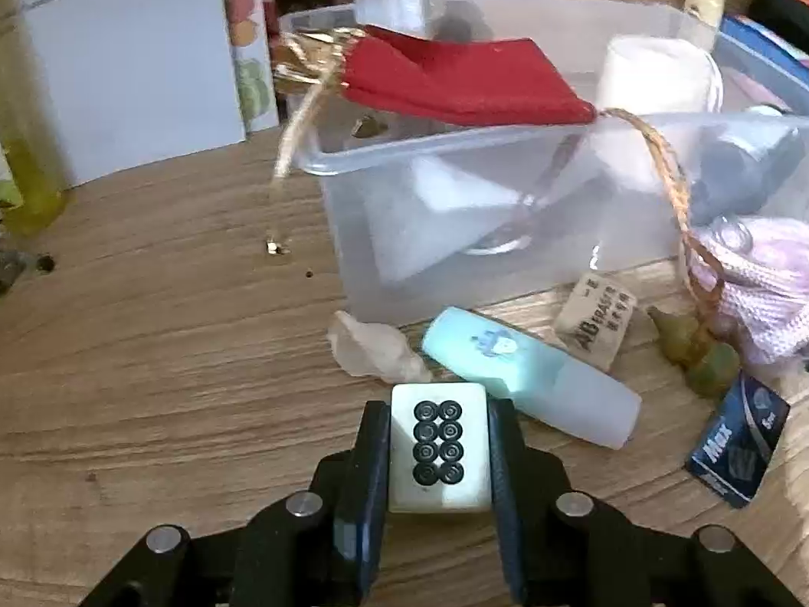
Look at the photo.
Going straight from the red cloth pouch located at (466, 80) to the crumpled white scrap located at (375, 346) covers 0.083 meters.
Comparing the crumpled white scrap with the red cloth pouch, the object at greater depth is the crumpled white scrap.
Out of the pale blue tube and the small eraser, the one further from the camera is the small eraser.
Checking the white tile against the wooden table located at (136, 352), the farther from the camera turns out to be the wooden table.
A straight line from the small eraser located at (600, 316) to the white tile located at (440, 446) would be 0.079 meters long.
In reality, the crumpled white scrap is 0.017 meters wide.
